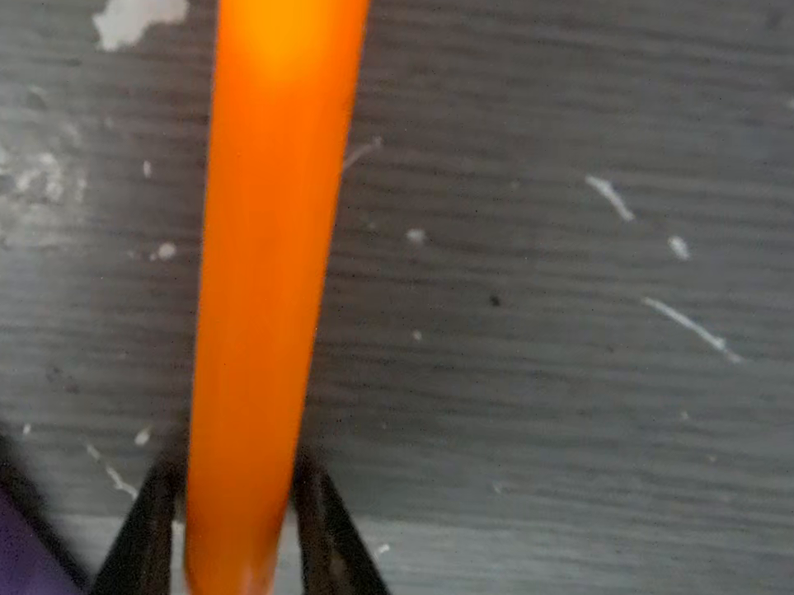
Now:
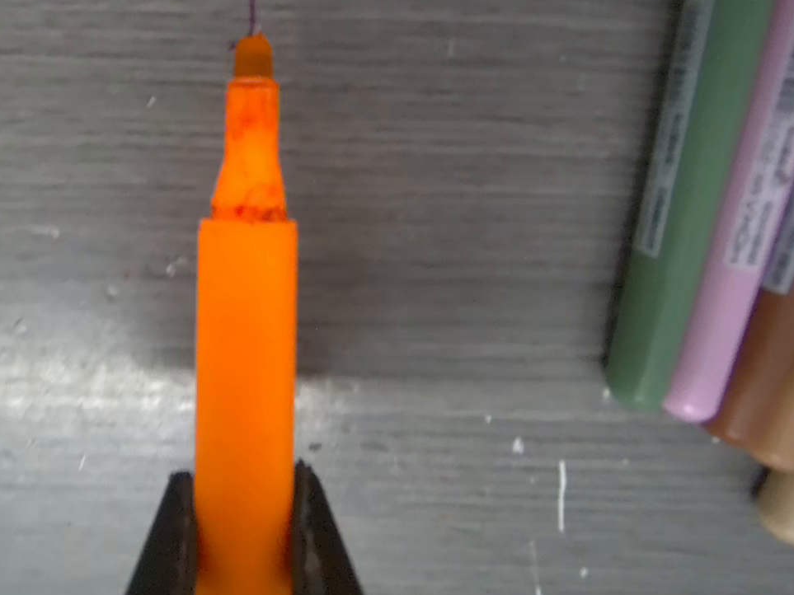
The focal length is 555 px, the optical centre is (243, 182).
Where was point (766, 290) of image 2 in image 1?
out of view
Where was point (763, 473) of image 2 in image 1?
out of view
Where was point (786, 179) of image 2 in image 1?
out of view
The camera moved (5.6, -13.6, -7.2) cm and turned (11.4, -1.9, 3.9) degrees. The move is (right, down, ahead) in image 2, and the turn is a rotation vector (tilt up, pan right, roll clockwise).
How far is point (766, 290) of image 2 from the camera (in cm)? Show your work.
In image 1: out of view, so can't triangulate
Estimated depth ≈ 10.2 cm
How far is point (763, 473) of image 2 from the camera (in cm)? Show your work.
In image 1: out of view, so can't triangulate
Estimated depth ≈ 12.0 cm
